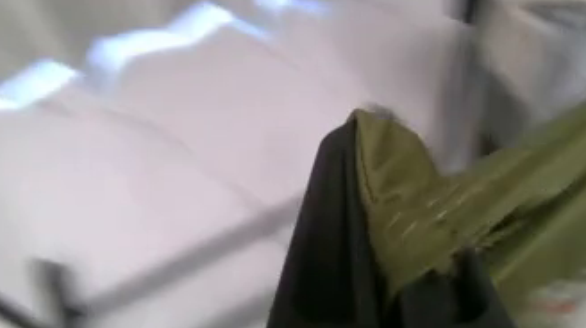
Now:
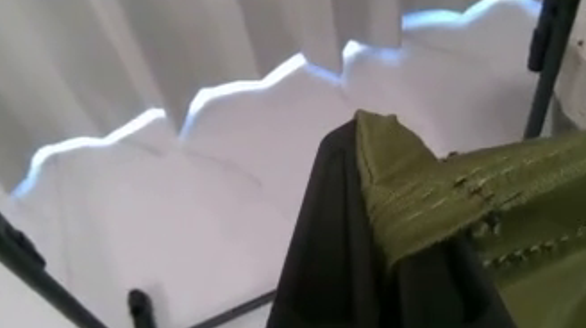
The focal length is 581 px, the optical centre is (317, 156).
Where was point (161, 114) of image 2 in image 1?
[64, 68]
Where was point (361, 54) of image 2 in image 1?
[288, 6]
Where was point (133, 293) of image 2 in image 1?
[47, 264]
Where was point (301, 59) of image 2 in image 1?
[218, 9]
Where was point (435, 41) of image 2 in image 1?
out of view
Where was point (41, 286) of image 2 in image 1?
out of view
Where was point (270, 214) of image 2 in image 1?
[191, 174]
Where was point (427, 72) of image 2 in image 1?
[351, 22]
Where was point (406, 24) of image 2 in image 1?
out of view
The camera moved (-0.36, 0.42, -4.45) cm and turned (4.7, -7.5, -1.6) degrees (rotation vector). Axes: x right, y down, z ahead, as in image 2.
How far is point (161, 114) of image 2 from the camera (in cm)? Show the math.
Match in image 1: (64, 68)
Lens distortion: small
Without the rotation = (64, 68) rotated by (-4.7, 7.5, 1.6) degrees = (154, 114)
Parallax in x = 154 - 161 = -7 px, too small to triangulate
Depth ≈ 141.8 cm
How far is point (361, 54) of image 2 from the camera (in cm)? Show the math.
Match in image 1: (288, 6)
Lens distortion: small
Without the rotation = (288, 6) rotated by (-4.7, 7.5, 1.6) degrees = (368, 56)
Parallax in x = 368 - 361 = 7 px, too small to triangulate
Depth ≈ 150.6 cm
